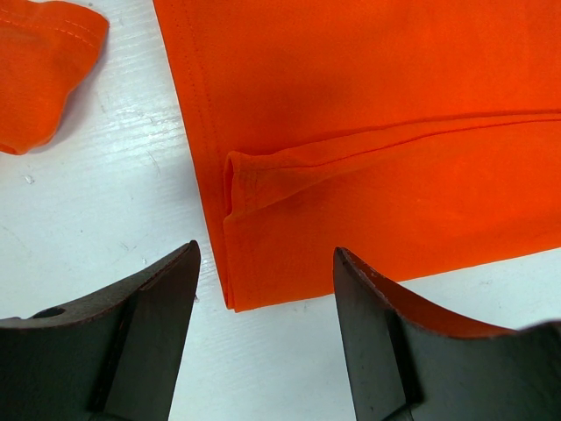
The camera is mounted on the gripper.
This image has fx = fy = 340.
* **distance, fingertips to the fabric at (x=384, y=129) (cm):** 12.6
